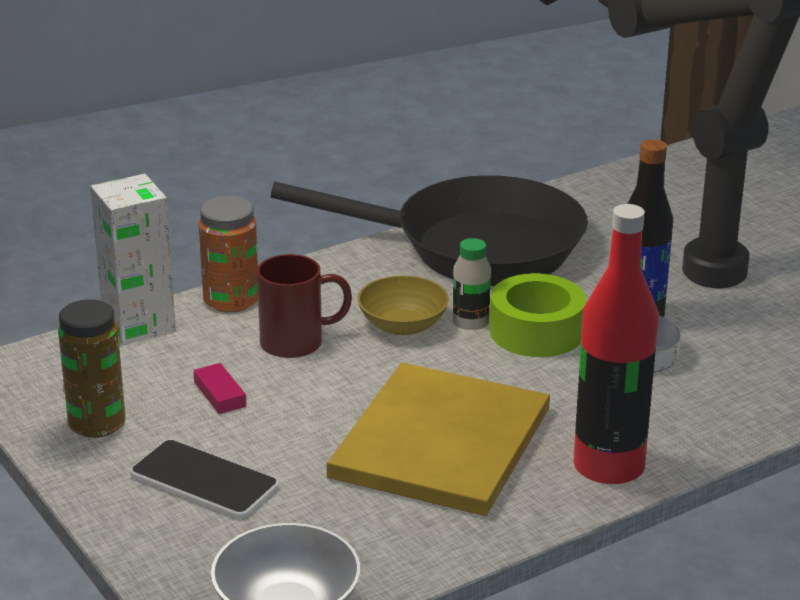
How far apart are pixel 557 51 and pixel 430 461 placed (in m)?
3.30

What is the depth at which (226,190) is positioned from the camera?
428.4cm

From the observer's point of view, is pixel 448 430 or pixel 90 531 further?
pixel 448 430

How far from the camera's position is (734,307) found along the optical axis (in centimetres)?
217.9

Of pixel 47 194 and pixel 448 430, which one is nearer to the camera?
pixel 448 430

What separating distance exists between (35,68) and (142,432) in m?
2.77

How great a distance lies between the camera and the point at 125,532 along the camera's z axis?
5.887ft

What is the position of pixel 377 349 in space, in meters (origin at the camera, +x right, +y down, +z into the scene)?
(-0.026, 0.058, 2.093)

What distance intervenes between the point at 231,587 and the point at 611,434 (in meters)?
0.42

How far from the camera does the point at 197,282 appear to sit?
3905 mm

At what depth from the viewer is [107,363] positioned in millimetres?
1891

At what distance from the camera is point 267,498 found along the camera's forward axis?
184.4 cm

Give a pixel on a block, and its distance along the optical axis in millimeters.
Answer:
[219, 388], 1990 millimeters

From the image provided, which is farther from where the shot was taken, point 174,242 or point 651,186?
point 174,242

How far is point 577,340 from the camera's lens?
2.10m

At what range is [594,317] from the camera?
178.5 centimetres

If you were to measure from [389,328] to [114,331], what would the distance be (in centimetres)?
35.2

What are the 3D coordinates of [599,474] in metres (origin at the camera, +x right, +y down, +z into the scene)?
(0.207, 0.182, 1.865)

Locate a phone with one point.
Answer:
(205, 478)
